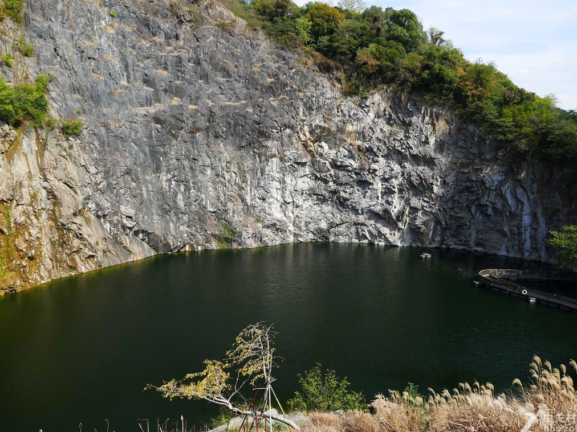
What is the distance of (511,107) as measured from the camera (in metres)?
49.8

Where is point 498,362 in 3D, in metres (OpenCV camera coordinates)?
(11.82, 8.27, 19.41)

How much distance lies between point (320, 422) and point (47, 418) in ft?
42.3

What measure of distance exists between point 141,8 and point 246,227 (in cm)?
3689

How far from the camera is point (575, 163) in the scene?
40868mm

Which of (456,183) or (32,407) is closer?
(32,407)

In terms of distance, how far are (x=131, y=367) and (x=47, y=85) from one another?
39.1 m

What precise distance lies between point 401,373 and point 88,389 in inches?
617

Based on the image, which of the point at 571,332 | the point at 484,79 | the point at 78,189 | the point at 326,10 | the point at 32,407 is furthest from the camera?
the point at 326,10

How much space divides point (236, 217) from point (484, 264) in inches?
1387

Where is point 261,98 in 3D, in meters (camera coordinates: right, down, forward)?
(-4.47, -19.49, 57.98)

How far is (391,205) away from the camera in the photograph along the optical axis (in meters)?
58.1

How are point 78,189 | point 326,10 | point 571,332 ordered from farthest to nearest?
point 326,10, point 78,189, point 571,332

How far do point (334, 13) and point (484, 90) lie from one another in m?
30.5

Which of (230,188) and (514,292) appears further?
(230,188)

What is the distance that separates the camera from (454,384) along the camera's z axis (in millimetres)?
17120

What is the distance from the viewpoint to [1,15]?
40558 millimetres

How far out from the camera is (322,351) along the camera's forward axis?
2058 cm

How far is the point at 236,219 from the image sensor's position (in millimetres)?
54841

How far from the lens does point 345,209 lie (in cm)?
6022

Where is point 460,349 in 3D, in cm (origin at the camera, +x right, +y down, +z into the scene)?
(1045, 812, 2097)

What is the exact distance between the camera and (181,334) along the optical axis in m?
22.7

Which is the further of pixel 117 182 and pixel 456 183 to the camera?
pixel 456 183
